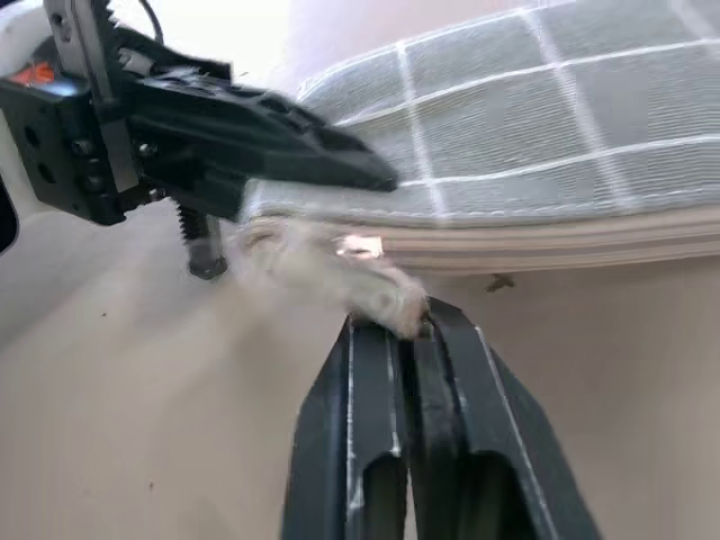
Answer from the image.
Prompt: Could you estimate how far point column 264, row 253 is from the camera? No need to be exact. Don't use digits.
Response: four inches

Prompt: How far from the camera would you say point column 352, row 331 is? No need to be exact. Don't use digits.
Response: three inches

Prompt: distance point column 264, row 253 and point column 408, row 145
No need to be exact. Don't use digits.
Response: two inches

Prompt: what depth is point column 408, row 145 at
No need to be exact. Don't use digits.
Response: five inches

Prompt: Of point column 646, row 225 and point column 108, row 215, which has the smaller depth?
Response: point column 646, row 225

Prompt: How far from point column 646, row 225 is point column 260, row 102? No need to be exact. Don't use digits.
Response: four inches

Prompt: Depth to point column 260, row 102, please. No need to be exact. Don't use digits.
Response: five inches

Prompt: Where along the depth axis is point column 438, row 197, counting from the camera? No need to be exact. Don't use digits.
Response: four inches

